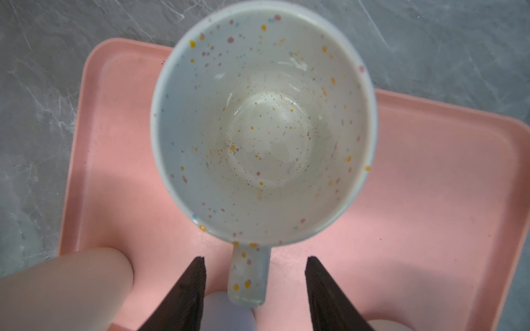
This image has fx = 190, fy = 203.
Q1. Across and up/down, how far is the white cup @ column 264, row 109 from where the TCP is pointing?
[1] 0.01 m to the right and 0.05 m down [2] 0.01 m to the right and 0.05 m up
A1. 2

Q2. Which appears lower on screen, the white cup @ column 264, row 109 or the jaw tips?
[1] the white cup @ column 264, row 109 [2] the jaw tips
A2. 2

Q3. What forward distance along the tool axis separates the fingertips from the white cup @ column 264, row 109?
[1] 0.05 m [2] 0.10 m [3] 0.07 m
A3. 2

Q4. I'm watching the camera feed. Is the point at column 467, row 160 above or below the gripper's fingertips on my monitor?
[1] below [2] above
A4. 2

